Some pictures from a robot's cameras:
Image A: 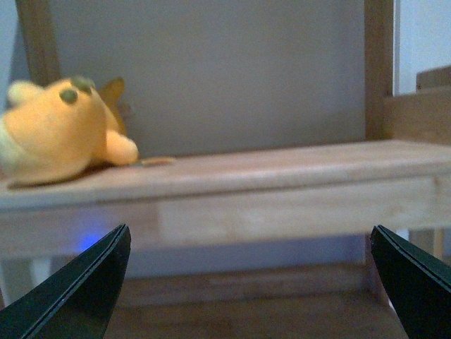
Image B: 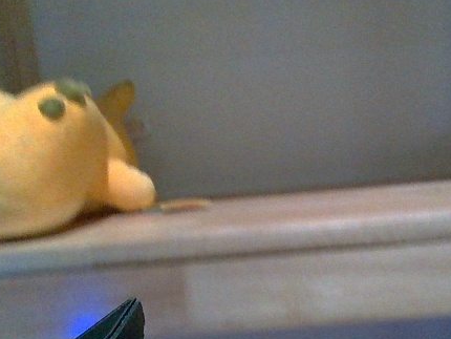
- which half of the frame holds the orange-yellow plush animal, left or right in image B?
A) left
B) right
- A)
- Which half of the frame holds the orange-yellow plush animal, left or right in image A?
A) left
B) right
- A)
